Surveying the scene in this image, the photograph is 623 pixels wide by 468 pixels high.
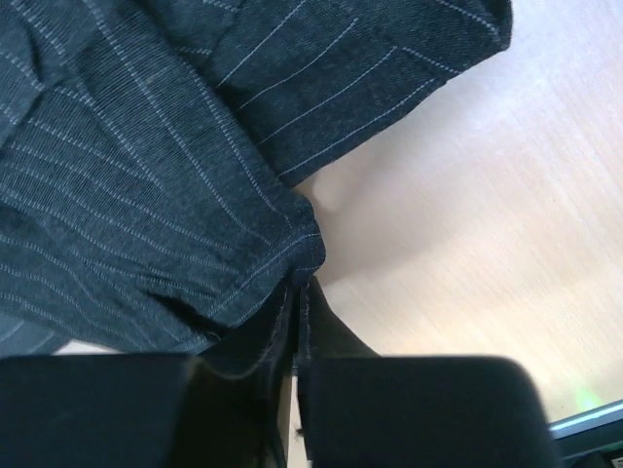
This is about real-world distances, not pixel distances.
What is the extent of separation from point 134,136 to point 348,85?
0.190ft

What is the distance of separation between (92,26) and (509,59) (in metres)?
0.11

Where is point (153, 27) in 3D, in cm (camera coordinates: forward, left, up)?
(8.6, 3.7, 4.8)

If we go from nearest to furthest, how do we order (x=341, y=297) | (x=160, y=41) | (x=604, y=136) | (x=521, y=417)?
(x=521, y=417) → (x=160, y=41) → (x=604, y=136) → (x=341, y=297)

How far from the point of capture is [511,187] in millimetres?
124

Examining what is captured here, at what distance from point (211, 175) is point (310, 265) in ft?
0.15

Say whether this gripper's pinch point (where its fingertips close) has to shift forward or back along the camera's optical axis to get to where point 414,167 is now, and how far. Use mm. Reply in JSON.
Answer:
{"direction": "back", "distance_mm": 27}

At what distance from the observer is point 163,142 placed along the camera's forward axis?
10.0cm

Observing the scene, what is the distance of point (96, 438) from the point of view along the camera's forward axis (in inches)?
1.09

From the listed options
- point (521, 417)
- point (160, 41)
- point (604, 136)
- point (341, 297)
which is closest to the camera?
point (521, 417)

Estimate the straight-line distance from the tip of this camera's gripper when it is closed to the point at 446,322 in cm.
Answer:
6.1

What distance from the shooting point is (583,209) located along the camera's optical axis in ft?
0.41

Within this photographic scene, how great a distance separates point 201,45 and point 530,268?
0.430ft

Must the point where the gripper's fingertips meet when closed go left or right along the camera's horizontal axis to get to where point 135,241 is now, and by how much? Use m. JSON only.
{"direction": "left", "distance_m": 0.053}

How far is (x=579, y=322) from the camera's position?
15.0 centimetres

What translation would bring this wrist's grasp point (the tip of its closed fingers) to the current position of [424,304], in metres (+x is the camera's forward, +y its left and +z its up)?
(0.002, -0.049, -0.008)

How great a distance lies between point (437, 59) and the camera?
9.0cm

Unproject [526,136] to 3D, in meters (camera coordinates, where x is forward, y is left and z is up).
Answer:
(0.115, -0.065, 0.031)

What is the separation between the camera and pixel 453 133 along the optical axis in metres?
0.12

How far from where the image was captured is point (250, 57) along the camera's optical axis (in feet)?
0.30

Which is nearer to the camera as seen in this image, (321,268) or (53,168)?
(53,168)

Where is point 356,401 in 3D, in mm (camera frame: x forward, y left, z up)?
(29, -3, -13)

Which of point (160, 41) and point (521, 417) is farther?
point (160, 41)

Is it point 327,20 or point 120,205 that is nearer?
point 327,20

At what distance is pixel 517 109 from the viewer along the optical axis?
11.1cm

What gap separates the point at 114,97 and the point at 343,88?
0.190 ft

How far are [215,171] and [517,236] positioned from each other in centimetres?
10.4
